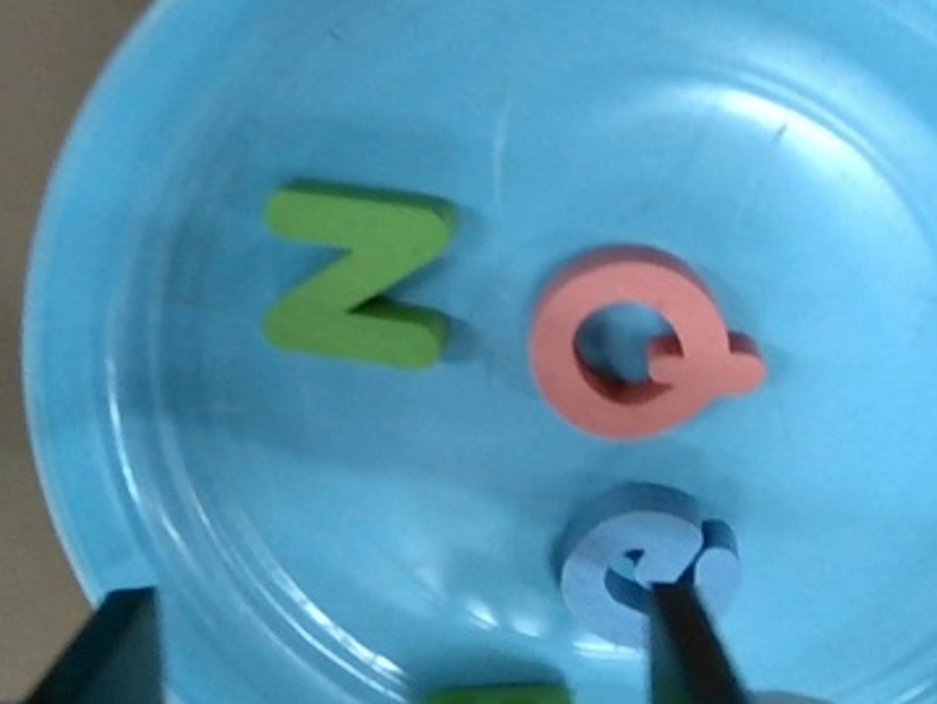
Question: Do you know how far the fingertips are from the blue plate at (781, 37)? Measure in centimetres.
Answer: About 10.9 cm from the blue plate at (781, 37).

